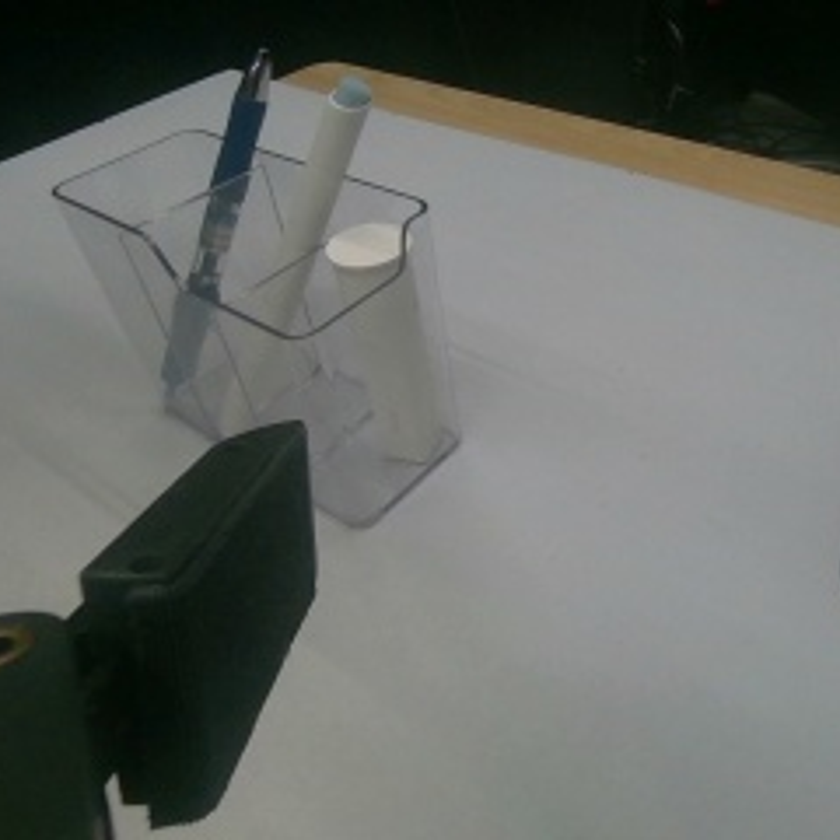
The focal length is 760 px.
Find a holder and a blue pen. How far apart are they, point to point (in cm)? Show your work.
Holder: pixel (313, 348), depth ≈ 21.6 cm
Blue pen: pixel (194, 302), depth ≈ 23.7 cm
Offset across the image ≈ 4.5 cm
Depth offset = 23.7 - 21.6 = 2.1 cm
Total distance = sqrt(offset across the image^2 + depth offset^2) = sqrt(4.5^2 + 2.1^2) = 5.0 cm
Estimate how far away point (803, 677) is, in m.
0.22
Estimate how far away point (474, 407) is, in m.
0.32
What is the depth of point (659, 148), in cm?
52.8
